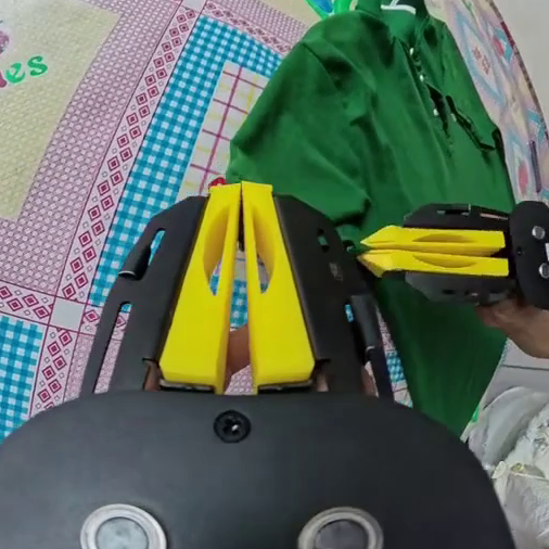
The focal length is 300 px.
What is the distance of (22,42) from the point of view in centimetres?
13.9

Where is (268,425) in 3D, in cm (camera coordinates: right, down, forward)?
(-0.1, 2.9, 5.6)

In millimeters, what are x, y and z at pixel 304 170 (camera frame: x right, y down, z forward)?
(30, -98, 278)

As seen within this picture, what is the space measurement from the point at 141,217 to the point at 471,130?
589 millimetres

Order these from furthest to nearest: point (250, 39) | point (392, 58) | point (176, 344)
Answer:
point (392, 58) > point (250, 39) > point (176, 344)

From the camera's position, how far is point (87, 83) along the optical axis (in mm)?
176

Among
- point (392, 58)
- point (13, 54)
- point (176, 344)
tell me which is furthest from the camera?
point (392, 58)

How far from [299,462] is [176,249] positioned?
0.066 m

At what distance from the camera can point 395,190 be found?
346 millimetres

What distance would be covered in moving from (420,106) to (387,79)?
6.6 centimetres

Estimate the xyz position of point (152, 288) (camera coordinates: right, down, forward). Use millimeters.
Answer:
(-33, 5, 80)

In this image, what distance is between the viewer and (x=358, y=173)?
0.315 meters

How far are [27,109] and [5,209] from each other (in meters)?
0.080

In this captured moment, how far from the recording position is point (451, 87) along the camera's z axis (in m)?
0.454

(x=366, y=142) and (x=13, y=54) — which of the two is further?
(x=366, y=142)

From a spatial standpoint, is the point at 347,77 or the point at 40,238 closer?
the point at 40,238

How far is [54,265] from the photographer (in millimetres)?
187

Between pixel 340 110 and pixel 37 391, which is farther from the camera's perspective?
pixel 340 110

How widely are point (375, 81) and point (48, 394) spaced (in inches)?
19.23

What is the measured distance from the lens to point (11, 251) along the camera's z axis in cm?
16.9

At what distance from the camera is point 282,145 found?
0.268m

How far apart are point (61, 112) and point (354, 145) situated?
0.293 meters

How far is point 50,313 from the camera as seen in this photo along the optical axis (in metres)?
0.189
